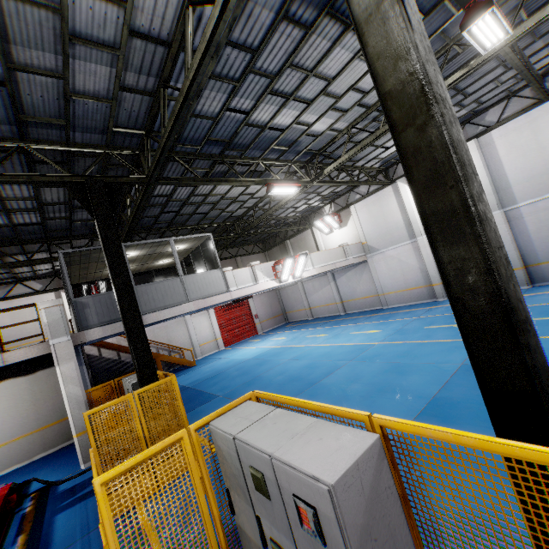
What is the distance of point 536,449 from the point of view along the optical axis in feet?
5.01

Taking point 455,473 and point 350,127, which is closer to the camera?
point 455,473

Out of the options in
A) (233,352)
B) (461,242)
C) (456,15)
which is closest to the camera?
(461,242)

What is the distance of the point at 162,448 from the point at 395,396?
6089mm

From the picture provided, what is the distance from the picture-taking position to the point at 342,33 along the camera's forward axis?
6.84m

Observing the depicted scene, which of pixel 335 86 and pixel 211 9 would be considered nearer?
pixel 211 9

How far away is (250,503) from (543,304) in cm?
1331

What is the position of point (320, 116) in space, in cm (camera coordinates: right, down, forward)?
(168, -578, 1003)

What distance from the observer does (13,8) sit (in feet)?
14.7

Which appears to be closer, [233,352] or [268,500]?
[268,500]

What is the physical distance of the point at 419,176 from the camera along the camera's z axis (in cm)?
250

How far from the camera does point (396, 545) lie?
2000 mm

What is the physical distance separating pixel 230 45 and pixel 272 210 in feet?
32.8

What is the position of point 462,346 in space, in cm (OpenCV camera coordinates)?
(615, 237, 897)

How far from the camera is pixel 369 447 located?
207 centimetres

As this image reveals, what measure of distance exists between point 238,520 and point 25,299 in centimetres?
2159

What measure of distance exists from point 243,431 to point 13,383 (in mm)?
13080

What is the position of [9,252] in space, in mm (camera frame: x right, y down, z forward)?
(-12947, -1070, 13430)

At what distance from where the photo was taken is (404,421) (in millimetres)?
2145

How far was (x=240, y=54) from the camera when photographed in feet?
21.6

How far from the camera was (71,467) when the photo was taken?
9039mm

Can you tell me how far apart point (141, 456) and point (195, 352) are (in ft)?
70.2

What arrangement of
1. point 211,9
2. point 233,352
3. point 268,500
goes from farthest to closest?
point 233,352 > point 211,9 > point 268,500
